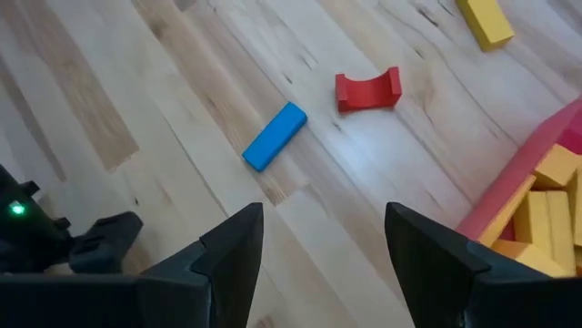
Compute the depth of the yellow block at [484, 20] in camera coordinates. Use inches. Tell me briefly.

The range from the camera to the yellow block at [484, 20] is 11.6in.

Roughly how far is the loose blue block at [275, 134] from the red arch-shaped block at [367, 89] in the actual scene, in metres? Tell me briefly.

The loose blue block at [275, 134] and the red arch-shaped block at [367, 89] are 0.106m apart.

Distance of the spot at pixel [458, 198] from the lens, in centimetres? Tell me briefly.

Relative to the camera, the spot at pixel [458, 198] sits at a depth of 28.3cm.

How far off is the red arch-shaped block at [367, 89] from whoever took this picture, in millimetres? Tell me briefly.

The distance between the lens and the red arch-shaped block at [367, 89] is 302mm.

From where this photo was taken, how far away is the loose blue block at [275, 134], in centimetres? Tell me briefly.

The distance from the camera to the loose blue block at [275, 134] is 30.2cm.

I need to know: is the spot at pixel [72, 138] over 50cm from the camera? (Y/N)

N

